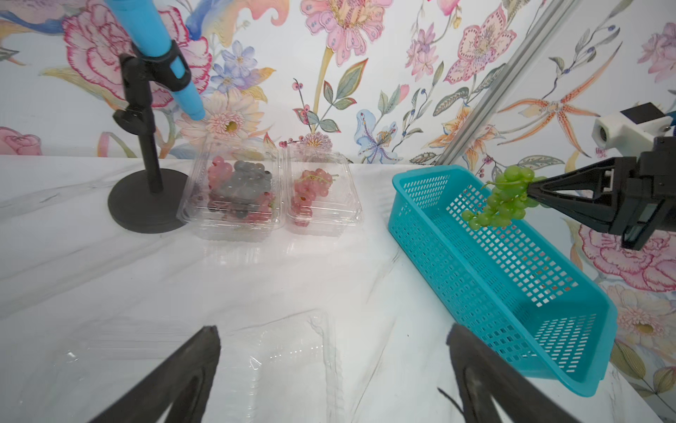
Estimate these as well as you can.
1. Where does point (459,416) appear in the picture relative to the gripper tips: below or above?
Below
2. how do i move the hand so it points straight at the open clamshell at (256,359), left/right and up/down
Left by 0.089 m / down by 0.177 m
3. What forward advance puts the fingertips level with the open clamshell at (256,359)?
0.104 m
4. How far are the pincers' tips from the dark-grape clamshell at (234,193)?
0.269 m
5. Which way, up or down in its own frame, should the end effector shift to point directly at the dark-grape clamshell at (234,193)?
Down
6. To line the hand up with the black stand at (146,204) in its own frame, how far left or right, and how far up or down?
Left by 0.258 m / down by 0.057 m
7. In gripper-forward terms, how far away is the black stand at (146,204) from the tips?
0.228 m
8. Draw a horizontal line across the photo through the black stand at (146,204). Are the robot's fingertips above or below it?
Below
